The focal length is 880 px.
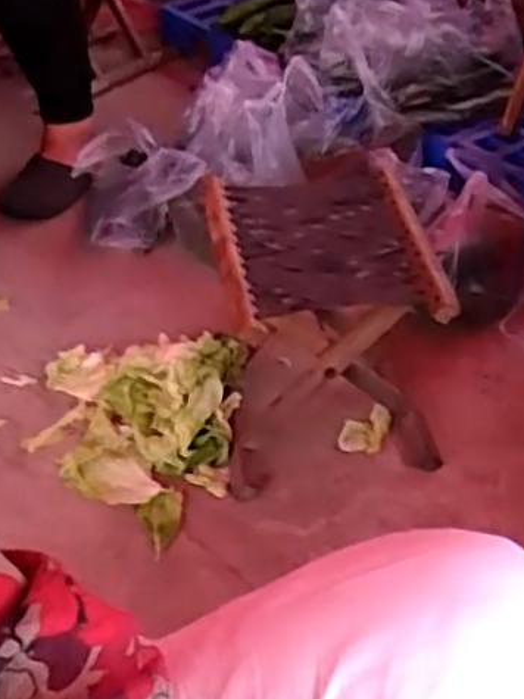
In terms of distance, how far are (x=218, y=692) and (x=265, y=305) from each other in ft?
2.30

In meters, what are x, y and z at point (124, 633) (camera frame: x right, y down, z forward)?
(-0.053, 0.112, 0.344)

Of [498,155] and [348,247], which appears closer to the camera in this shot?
[348,247]

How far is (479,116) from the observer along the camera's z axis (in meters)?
2.08

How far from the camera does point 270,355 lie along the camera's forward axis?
4.861ft

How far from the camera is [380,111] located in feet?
6.68

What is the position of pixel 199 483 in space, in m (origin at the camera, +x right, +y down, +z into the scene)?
(-0.083, 0.185, 1.211)

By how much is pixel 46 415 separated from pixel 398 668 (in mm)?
1025

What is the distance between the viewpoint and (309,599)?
44.3 cm

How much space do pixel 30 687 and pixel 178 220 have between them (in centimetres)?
152.4

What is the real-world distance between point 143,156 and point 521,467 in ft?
3.63

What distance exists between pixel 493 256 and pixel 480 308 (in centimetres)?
9.3

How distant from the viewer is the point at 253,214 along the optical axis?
127.3 cm

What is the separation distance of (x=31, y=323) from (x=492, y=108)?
3.966ft

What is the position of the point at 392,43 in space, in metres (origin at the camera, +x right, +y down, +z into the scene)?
(0.335, -0.767, 2.256)

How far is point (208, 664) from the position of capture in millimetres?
438

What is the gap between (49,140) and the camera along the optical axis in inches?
83.37

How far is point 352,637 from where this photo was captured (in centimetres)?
42.0

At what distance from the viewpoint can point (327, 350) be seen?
1.19 meters
